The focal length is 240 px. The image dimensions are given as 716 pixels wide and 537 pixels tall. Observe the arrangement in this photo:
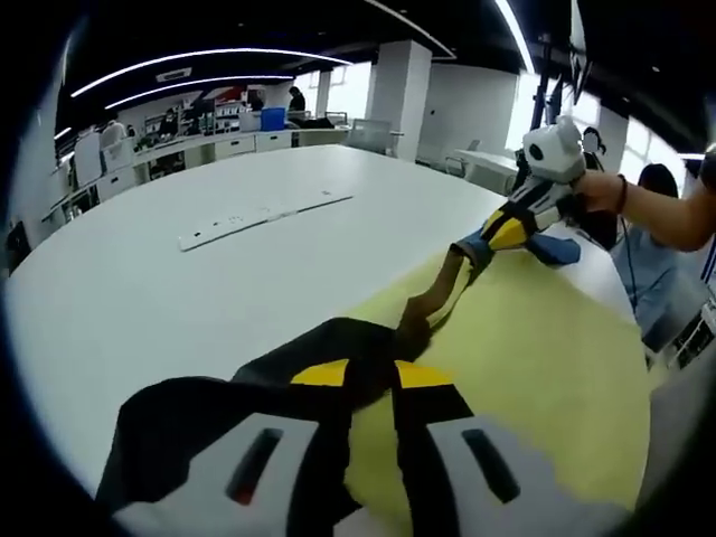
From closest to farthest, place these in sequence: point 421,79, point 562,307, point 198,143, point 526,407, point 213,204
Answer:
point 526,407 < point 562,307 < point 213,204 < point 198,143 < point 421,79

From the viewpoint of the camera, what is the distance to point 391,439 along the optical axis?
0.332 feet

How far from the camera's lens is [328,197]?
1.287 ft

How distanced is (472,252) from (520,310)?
8.4cm

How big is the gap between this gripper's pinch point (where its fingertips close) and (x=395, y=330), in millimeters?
33

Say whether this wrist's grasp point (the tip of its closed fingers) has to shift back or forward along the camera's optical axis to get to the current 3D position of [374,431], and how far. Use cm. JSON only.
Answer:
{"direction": "back", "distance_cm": 2.0}

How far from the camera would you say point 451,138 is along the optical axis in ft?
14.09

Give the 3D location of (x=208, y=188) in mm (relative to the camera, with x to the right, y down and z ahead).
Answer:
(-348, -162, 410)

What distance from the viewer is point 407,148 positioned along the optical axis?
4207 millimetres

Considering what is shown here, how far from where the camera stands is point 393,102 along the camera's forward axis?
365.0cm

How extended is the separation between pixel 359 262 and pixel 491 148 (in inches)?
194.48

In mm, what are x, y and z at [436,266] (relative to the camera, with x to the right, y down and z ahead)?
(69, 4, 234)

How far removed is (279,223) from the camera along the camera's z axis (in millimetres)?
300

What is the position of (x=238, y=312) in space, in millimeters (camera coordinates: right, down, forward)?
(-105, 40, 168)

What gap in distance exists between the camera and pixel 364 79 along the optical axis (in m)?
4.32

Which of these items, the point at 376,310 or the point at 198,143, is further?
the point at 198,143

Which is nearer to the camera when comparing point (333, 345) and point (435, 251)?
point (333, 345)

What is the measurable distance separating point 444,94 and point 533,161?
5.30 meters

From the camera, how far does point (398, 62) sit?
318.8 centimetres

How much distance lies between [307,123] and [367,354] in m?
2.83

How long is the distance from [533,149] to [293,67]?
731.5 cm

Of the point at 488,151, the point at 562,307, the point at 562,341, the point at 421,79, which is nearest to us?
the point at 562,341

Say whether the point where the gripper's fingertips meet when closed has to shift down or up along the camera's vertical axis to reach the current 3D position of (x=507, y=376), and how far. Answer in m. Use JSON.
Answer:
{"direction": "down", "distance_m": 0.033}

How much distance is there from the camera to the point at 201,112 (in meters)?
3.51

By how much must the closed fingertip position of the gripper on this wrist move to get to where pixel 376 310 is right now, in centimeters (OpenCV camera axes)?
(0.8, -1.5, 5.1)

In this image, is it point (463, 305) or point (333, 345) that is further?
point (463, 305)

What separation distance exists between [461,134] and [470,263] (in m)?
5.07
